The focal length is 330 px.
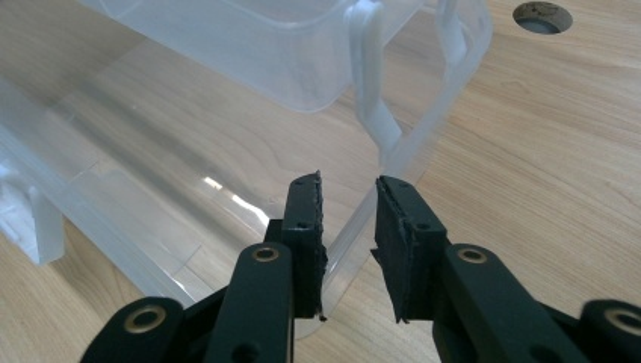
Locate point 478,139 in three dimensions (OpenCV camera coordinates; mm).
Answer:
(116, -30, 240)

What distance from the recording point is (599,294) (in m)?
0.181

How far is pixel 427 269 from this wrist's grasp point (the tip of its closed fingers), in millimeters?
42

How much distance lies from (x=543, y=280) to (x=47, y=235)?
0.877 feet

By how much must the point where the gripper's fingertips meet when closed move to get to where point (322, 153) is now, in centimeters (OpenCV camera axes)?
(-0.7, -2.7, 13.1)

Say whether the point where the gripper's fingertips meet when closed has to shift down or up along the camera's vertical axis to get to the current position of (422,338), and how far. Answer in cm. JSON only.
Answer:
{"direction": "down", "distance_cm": 7.8}

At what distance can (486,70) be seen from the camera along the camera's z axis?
0.275 metres

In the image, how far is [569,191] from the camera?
0.700 feet

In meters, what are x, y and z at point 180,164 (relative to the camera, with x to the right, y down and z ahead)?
(-0.106, -0.013, 0.250)

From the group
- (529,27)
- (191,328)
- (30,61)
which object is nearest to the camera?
(191,328)

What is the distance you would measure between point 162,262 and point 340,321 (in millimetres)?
120

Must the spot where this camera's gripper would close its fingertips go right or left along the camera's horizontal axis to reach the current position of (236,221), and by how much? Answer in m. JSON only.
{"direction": "left", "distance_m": 0.065}

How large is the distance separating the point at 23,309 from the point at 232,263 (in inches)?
5.19

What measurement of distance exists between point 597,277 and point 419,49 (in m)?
0.217

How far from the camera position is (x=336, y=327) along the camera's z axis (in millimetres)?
184

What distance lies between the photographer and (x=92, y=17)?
365 millimetres

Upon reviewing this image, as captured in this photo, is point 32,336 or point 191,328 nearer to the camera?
point 191,328

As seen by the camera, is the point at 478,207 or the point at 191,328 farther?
the point at 478,207

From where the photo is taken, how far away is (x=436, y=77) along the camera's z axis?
27.5 cm

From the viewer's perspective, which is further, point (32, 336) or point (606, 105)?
point (606, 105)

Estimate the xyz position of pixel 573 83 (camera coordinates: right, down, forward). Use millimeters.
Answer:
(202, -77, 259)

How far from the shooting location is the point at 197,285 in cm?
20.2

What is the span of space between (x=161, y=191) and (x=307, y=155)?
110 millimetres

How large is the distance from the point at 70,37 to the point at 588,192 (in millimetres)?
492

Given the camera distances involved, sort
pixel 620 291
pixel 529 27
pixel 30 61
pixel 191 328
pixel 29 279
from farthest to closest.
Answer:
pixel 30 61 > pixel 529 27 > pixel 29 279 > pixel 620 291 > pixel 191 328

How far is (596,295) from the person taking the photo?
18.0cm

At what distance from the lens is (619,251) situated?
0.191 metres
